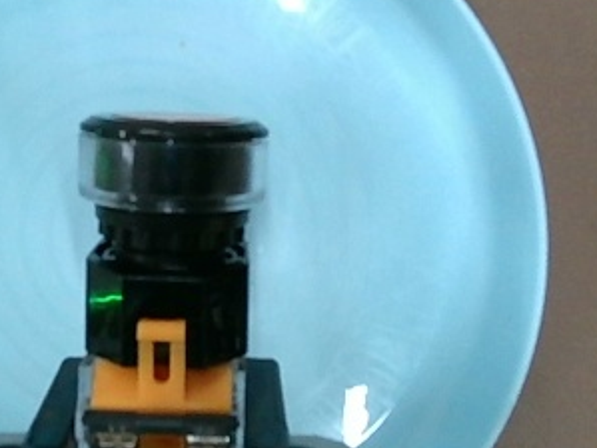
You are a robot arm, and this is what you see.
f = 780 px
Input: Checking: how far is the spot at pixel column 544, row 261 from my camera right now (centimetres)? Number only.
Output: 17.7
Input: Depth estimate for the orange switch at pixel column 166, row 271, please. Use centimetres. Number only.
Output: 12.9
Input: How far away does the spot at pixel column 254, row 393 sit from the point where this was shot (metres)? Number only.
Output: 0.148
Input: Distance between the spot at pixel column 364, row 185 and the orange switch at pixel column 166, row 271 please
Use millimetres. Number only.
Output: 70
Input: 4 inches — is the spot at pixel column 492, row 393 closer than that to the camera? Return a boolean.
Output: false
